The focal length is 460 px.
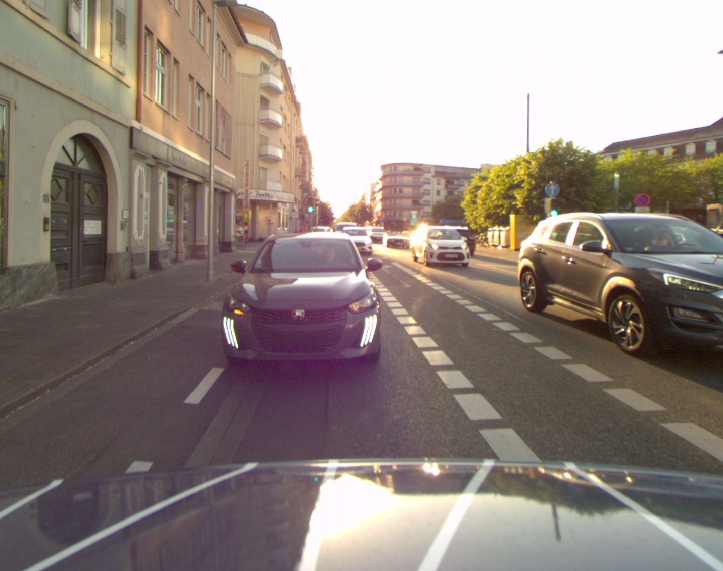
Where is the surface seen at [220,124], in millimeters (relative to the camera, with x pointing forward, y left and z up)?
(19293, 6292, 7104)

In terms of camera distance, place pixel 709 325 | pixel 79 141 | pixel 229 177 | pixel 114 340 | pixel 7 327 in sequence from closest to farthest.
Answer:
pixel 709 325 → pixel 114 340 → pixel 7 327 → pixel 79 141 → pixel 229 177

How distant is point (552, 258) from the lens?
287 inches

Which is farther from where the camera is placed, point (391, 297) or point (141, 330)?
point (391, 297)

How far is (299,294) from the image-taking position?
4.90 m

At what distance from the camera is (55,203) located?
8.52 meters

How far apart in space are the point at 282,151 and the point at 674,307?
3915cm

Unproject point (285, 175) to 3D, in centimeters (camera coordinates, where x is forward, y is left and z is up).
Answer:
(4687, 812, 1154)

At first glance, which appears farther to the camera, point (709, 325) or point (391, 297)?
point (391, 297)

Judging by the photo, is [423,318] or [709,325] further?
[423,318]

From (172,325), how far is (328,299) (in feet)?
11.6

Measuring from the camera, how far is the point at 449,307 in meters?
9.33

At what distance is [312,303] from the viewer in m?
4.68

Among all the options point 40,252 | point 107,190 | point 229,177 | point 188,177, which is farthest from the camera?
point 229,177

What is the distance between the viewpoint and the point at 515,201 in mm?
33820

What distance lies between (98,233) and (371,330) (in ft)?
27.2

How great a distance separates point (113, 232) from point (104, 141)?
215 centimetres

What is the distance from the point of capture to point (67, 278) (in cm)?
904

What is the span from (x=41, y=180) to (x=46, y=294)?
6.58ft

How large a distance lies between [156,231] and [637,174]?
244ft

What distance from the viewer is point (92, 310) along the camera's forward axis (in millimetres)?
8016

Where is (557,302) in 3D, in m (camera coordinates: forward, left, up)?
(7.05, -2.87, -0.22)

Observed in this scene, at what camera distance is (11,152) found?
679 centimetres
